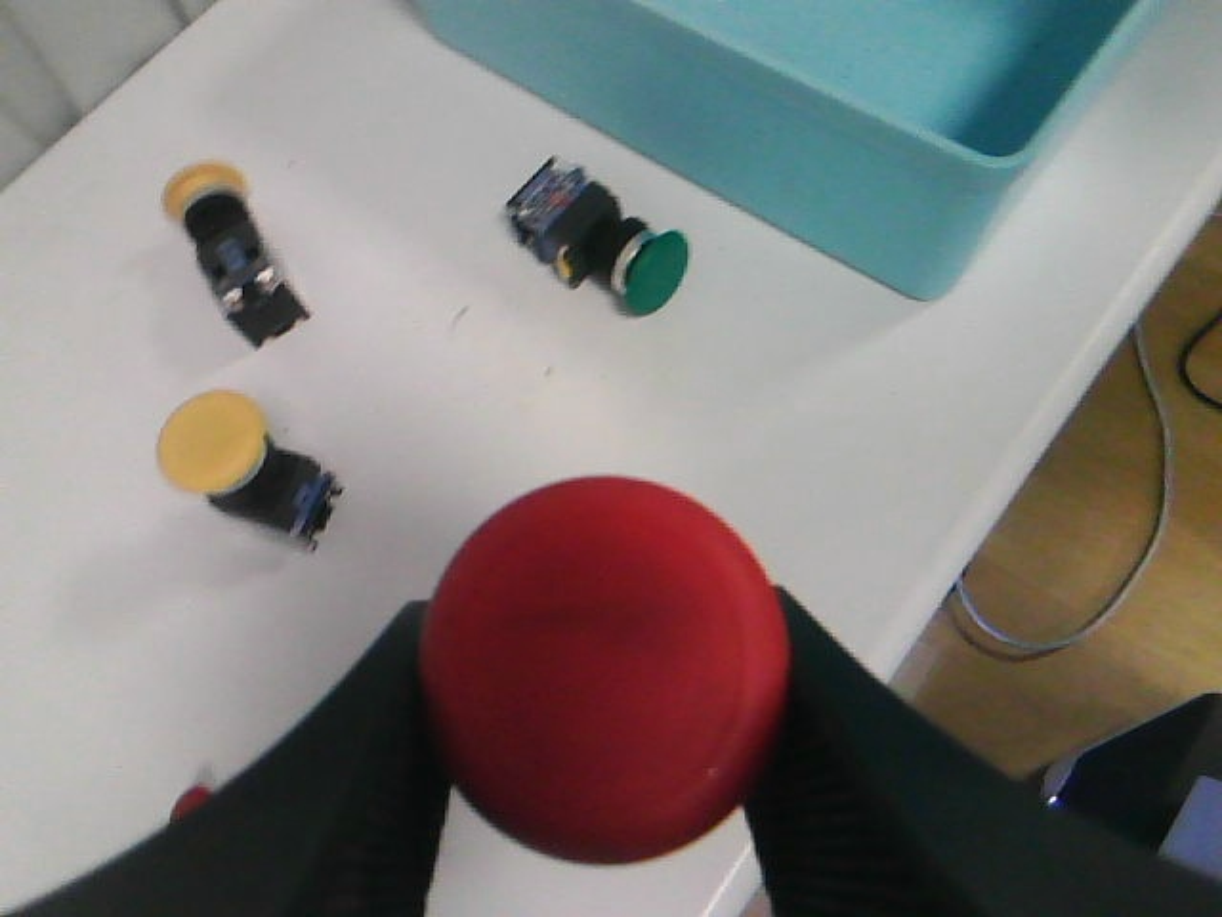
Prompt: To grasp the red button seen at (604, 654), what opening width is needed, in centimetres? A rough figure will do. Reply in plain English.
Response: The red button seen at (604, 654) has a width of 4cm.

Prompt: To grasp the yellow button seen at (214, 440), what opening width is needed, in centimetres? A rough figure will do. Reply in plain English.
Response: The yellow button seen at (214, 440) has a width of 4cm.

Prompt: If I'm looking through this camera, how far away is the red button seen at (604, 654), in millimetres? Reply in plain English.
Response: The depth of the red button seen at (604, 654) is 92mm.

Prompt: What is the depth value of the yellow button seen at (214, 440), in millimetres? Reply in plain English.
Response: The depth of the yellow button seen at (214, 440) is 323mm.

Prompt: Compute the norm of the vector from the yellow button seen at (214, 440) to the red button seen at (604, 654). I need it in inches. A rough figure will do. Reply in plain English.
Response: The real-world distance between the yellow button seen at (214, 440) and the red button seen at (604, 654) is approximately 11in.

